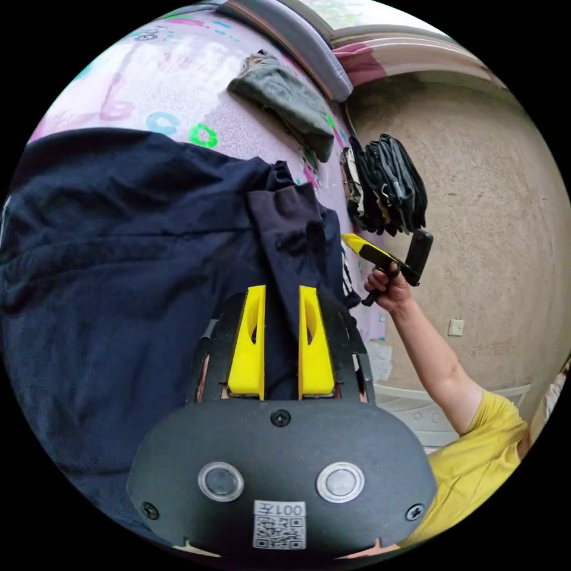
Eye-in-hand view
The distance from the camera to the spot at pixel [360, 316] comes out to 73.6cm.
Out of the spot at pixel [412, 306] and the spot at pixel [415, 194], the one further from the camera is the spot at pixel [415, 194].
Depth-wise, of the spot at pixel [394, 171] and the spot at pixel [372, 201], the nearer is the spot at pixel [394, 171].
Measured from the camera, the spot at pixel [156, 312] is 11.7cm away.
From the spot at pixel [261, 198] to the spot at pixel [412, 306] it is 34.5cm.
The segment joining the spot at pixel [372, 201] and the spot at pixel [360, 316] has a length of 49.9cm.
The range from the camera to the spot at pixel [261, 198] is 20.0cm.
